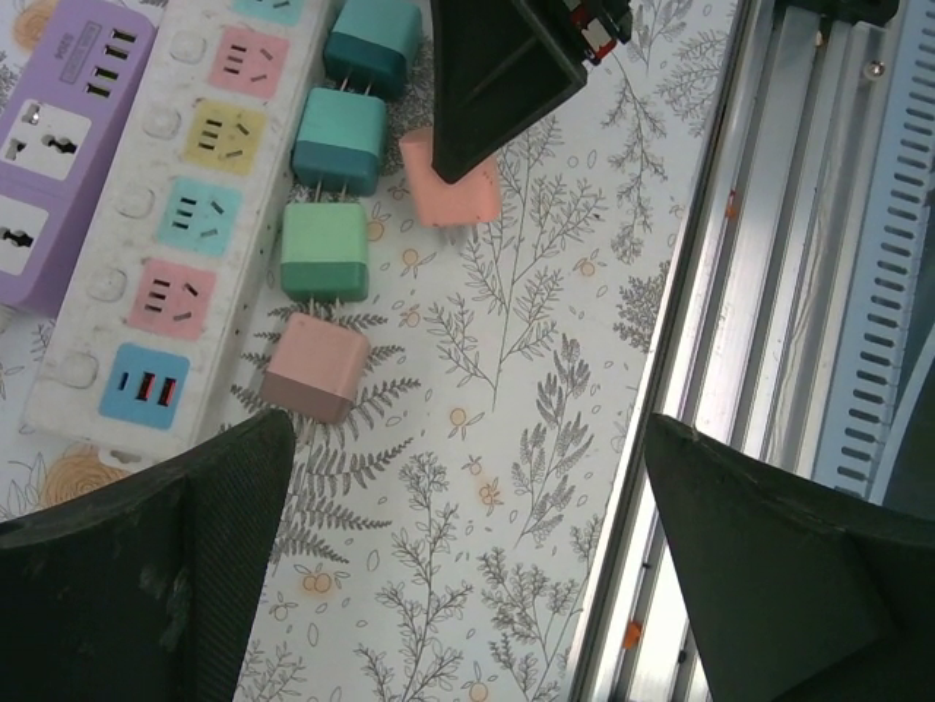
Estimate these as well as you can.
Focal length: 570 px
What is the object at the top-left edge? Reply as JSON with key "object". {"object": "purple power strip"}
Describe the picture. Dark gripper parts frame a plant-patterned surface holding two power strips and several colourful cube-like plugs, with metal rails on the right.
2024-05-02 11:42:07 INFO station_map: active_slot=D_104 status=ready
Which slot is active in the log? The active slot is D_104.
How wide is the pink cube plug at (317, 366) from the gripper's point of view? 4.2 cm
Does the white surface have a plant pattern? Yes, it does.
